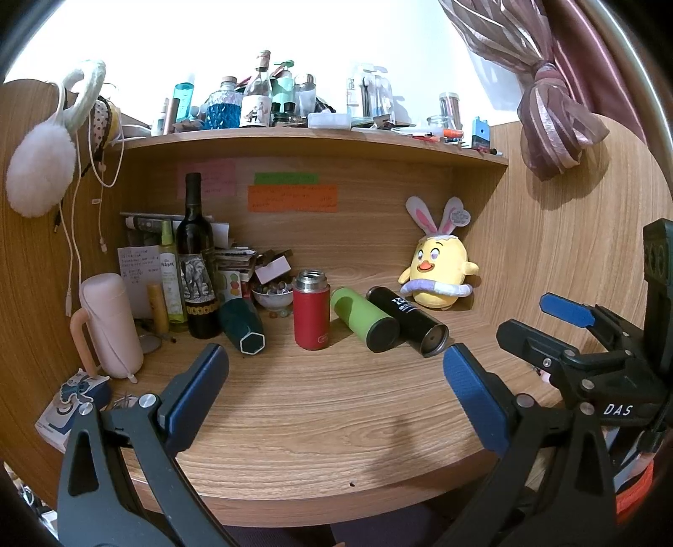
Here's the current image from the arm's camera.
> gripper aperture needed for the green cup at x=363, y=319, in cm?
approx. 6.2 cm
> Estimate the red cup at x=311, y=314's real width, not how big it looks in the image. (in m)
approx. 0.061 m
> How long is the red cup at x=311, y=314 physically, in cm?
approx. 13.6 cm
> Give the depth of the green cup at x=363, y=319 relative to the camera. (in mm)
approx. 434 mm
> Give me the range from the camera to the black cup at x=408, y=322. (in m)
approx. 0.433 m
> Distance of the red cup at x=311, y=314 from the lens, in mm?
approx. 410 mm
